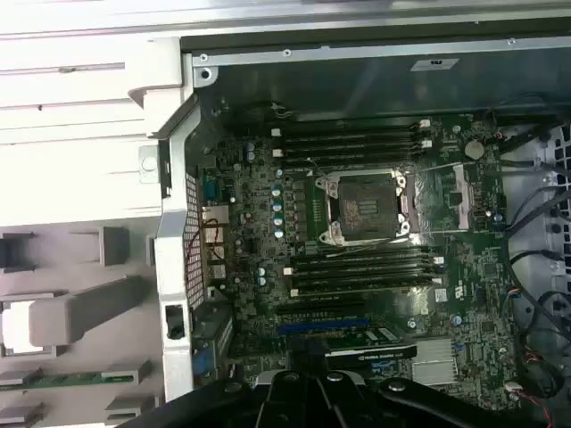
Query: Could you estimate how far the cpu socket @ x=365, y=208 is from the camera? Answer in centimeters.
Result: Close to 35.9cm.
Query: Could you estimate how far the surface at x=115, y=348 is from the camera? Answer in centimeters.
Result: Close to 36.1cm.
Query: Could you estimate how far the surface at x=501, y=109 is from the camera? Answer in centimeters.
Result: Close to 36.4cm.
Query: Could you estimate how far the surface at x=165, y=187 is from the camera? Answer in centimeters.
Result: Close to 22.2cm.
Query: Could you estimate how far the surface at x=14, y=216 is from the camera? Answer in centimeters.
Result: Close to 37.0cm.
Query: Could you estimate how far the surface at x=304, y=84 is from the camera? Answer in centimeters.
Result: Close to 27.0cm.
